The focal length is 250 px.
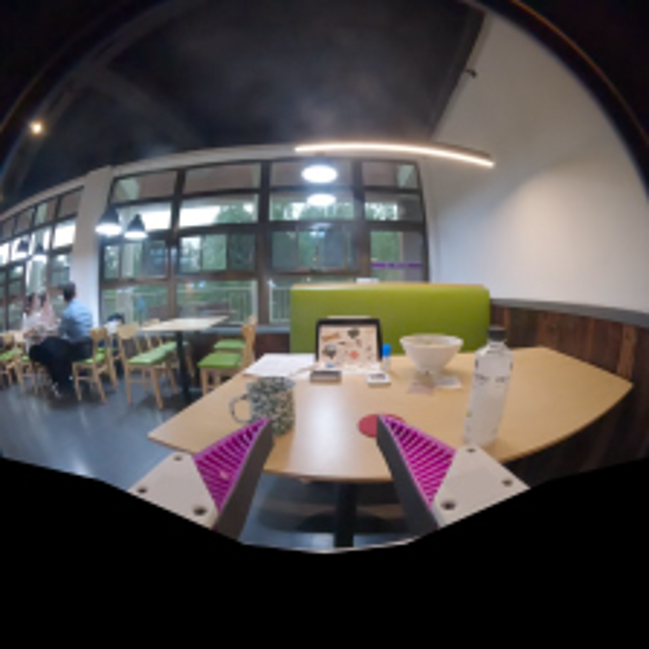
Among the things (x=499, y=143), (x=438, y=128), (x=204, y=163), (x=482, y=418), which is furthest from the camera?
(x=204, y=163)

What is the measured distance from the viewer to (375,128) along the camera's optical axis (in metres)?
2.139

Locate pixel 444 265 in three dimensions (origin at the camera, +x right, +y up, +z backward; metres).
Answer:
(1.217, 0.595, -2.354)

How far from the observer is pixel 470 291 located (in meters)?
1.399

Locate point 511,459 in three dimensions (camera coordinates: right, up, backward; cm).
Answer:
(29.6, -21.8, -27.1)

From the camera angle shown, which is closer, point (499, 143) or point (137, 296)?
point (499, 143)

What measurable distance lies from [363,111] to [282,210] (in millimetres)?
1517

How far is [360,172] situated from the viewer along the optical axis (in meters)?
2.711

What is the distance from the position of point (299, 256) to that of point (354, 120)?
1731 millimetres

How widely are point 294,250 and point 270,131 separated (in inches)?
59.40

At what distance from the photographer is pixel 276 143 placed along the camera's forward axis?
245.7cm

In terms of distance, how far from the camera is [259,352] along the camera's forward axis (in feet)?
9.455

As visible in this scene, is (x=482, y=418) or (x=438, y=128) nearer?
(x=482, y=418)

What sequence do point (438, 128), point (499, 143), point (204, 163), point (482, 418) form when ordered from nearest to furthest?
point (482, 418)
point (499, 143)
point (438, 128)
point (204, 163)

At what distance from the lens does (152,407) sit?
1.825 meters

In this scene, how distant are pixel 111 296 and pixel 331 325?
3573 mm

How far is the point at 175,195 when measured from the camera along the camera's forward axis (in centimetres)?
258.9

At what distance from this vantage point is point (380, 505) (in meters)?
0.921

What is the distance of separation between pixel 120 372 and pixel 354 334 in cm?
324.4

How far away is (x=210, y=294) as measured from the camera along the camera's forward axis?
9.548ft

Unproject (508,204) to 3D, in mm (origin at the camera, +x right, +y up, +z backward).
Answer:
(1200, 782, -1186)

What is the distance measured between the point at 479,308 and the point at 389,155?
88.00 inches

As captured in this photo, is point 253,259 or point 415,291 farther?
point 253,259
